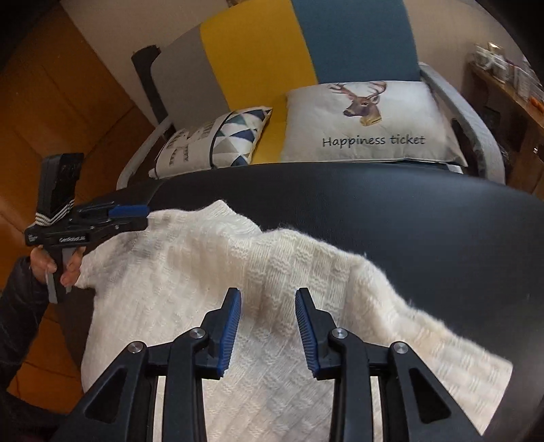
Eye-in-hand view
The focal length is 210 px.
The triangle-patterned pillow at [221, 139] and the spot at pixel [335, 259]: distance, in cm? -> 59.3
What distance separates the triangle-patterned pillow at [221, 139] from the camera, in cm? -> 61.7
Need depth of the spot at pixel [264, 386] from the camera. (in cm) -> 15.7
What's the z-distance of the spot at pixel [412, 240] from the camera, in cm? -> 18.7
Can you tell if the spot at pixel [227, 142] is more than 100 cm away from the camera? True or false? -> False
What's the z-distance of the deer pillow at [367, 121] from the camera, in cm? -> 42.6
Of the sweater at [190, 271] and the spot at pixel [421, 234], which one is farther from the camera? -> sweater at [190, 271]
